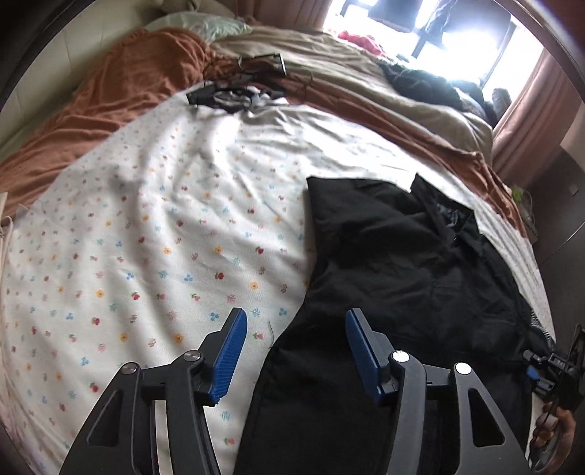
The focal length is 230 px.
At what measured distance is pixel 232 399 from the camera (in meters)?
0.12

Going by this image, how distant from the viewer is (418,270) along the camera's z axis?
21.9cm

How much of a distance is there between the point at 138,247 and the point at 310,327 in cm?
15.9

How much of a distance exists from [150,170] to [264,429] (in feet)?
0.90

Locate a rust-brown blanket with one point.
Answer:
[121, 84]

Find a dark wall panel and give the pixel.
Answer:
(563,205)

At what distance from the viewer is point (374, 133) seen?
17.34 inches

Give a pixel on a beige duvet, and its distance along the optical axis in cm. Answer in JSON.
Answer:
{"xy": [366, 84], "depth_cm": 52.4}

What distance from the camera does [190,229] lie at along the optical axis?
0.19 meters

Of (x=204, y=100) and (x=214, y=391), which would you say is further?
(x=204, y=100)

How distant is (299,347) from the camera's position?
147 mm

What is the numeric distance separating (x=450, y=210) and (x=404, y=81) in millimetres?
729

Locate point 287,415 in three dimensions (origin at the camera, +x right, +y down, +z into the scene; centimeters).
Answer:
(-0.4, 10.5, 11.8)

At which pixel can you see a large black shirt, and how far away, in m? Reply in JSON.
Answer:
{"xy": [395, 263], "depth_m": 0.213}

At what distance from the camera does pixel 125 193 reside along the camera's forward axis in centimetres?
18.4

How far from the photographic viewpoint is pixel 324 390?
13.1cm

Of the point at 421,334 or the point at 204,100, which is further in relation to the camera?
the point at 204,100

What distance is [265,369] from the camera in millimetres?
138

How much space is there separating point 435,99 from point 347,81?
45.7 centimetres

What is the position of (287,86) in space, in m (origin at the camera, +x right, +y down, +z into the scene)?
(-0.015, -0.423, 0.448)

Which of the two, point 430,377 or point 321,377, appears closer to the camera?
point 430,377
